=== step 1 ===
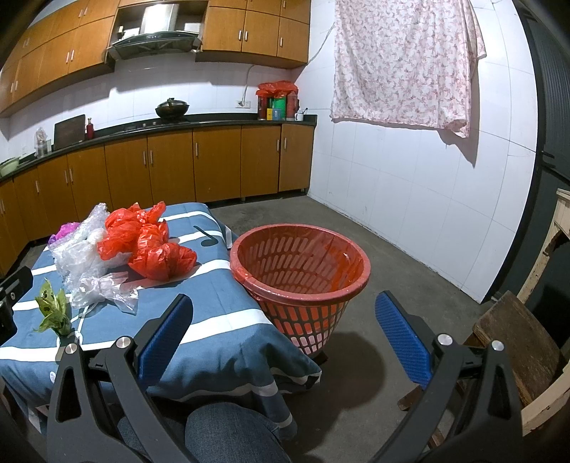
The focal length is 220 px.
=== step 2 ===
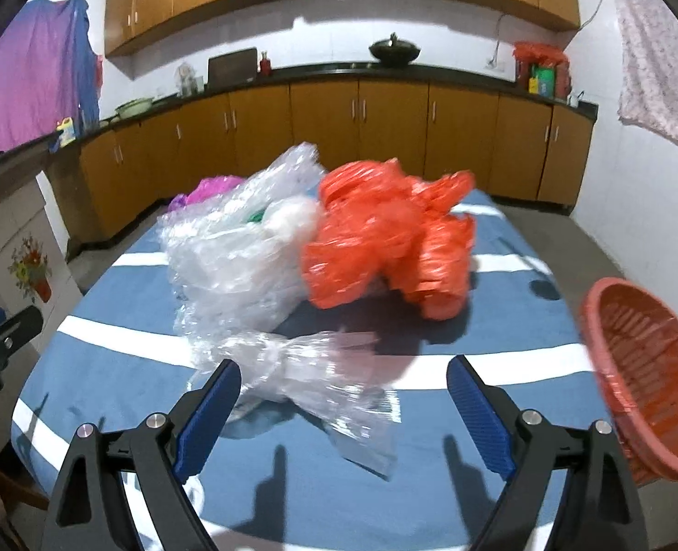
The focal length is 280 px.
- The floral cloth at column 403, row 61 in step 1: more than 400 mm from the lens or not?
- yes
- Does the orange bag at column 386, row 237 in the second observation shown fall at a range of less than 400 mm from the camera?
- yes
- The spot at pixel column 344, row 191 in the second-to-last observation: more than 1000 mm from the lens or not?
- yes
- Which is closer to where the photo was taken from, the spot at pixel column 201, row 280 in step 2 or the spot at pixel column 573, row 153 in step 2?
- The spot at pixel column 201, row 280 in step 2 is closer.
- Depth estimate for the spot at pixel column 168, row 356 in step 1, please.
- The camera is 75 mm from the spot at pixel column 168, row 356 in step 1.
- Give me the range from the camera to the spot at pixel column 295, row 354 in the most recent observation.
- The spot at pixel column 295, row 354 in the most recent observation sits about 156 mm away.
